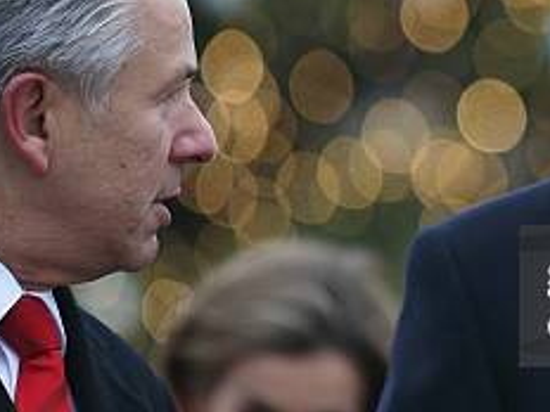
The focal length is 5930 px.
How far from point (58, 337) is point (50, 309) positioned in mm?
39

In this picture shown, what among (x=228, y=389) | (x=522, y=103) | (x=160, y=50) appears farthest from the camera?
(x=522, y=103)

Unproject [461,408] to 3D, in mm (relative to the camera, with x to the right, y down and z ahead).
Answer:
(232, 253, 7399)

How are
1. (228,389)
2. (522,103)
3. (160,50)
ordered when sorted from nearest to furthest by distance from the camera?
(160,50) → (228,389) → (522,103)

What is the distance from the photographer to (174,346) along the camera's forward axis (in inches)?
399

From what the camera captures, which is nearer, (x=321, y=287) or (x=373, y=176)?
(x=321, y=287)

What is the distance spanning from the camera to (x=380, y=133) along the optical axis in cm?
1508

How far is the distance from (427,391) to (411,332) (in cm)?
17

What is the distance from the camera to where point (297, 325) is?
32.6 ft

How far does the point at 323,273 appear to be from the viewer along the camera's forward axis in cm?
1022

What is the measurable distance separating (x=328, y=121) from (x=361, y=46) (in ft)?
0.77

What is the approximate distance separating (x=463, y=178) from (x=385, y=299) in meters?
4.68

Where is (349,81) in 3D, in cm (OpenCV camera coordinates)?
(19, -32, 1525)

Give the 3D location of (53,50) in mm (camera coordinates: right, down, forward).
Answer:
(-250, -175, 6676)

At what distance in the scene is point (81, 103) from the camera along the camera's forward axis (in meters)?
6.76

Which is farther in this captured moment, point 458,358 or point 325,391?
point 325,391

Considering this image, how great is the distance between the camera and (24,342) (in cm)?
681

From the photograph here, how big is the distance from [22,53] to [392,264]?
8.01m

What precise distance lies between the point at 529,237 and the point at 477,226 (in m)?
0.07

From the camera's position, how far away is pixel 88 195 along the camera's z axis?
681 centimetres

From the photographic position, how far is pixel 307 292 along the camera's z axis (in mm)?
10058

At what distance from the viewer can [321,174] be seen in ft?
49.6

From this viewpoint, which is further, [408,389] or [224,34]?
[224,34]
